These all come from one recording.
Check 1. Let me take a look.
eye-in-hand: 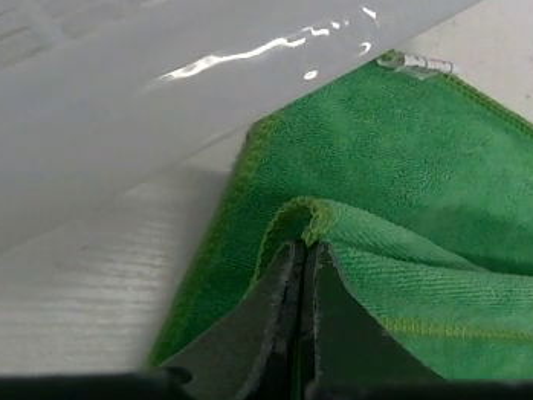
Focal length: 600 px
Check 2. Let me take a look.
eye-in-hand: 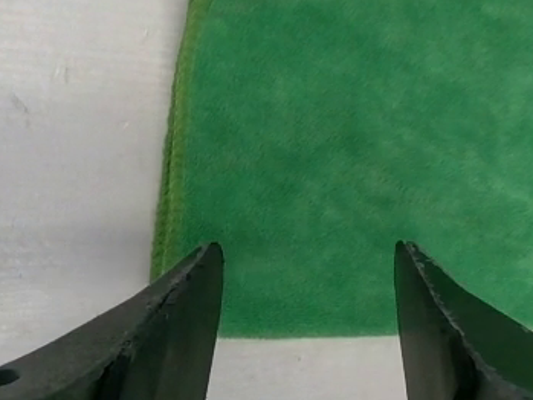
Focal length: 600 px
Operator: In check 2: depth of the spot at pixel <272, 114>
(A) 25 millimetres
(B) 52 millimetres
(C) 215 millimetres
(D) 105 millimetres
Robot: (C) 215 millimetres
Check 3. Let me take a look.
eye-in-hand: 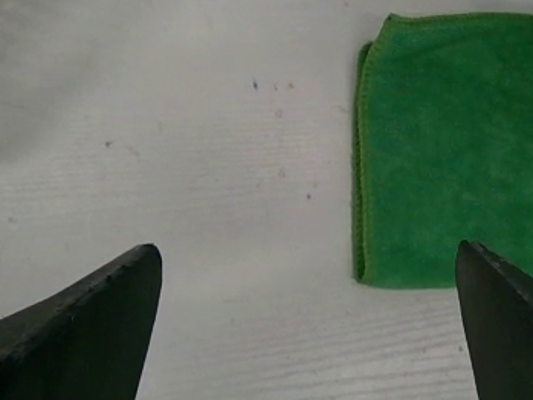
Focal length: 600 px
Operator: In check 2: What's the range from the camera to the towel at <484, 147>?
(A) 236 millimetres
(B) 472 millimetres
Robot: (A) 236 millimetres
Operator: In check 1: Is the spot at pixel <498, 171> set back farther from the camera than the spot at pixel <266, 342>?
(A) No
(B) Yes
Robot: (B) Yes
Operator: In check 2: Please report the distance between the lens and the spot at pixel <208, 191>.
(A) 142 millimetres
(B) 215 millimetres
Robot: (B) 215 millimetres
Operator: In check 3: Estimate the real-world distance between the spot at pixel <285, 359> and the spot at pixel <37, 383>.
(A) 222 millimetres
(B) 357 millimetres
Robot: (A) 222 millimetres
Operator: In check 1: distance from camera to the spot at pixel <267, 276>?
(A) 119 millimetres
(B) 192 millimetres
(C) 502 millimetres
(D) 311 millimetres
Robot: (A) 119 millimetres
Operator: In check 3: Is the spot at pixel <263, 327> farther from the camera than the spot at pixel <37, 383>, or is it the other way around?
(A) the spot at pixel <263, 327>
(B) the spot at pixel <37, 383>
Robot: (A) the spot at pixel <263, 327>
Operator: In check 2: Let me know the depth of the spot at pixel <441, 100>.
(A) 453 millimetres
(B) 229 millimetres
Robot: (B) 229 millimetres
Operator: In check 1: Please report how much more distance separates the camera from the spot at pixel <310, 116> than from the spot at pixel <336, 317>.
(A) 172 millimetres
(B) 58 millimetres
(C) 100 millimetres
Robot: (C) 100 millimetres
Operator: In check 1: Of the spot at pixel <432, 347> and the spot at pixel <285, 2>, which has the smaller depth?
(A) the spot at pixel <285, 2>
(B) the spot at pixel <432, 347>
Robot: (A) the spot at pixel <285, 2>
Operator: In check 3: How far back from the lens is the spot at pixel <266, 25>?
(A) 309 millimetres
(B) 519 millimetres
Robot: (A) 309 millimetres
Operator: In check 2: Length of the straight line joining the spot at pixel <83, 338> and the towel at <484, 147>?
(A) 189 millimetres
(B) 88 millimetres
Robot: (A) 189 millimetres
